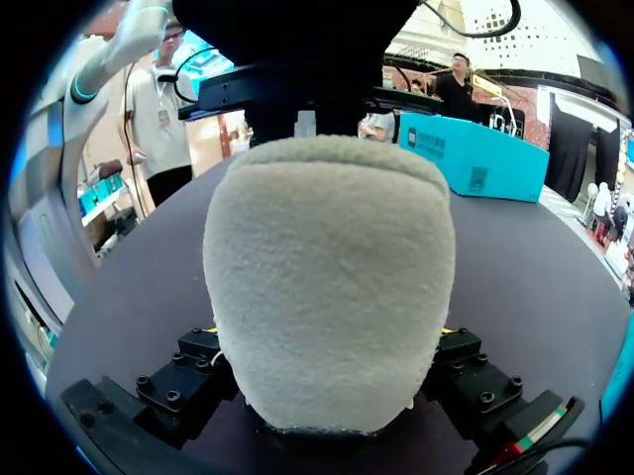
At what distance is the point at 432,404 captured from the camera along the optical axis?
85 mm

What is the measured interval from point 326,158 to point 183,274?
215 mm

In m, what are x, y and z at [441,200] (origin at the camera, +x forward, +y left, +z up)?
(0.045, -0.027, 0.010)

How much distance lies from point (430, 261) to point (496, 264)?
0.209 metres

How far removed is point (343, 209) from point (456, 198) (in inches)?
14.22

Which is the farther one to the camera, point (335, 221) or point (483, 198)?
point (483, 198)

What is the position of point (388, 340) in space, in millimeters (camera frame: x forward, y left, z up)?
(46, -14, -24)

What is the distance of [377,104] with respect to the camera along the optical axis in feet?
0.281

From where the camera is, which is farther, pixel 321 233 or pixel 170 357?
pixel 170 357

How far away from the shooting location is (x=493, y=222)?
0.252 metres

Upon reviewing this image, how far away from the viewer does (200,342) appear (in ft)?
0.201

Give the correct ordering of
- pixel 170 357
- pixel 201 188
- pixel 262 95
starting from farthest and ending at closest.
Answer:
pixel 201 188 > pixel 170 357 > pixel 262 95

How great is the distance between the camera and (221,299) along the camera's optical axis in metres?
0.049

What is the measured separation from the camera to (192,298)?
0.157m

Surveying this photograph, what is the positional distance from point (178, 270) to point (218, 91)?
197mm

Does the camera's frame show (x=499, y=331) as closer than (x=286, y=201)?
No

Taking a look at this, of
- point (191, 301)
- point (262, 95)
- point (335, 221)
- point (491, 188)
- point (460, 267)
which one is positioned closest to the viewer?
point (335, 221)

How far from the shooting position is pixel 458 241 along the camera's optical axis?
213mm

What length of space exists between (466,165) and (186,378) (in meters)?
0.423

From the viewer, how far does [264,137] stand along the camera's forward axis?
86mm

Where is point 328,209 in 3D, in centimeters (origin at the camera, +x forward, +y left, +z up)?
(4.2, 0.0, 0.7)

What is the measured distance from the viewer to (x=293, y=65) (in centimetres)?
6.2

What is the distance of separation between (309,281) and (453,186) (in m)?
0.400
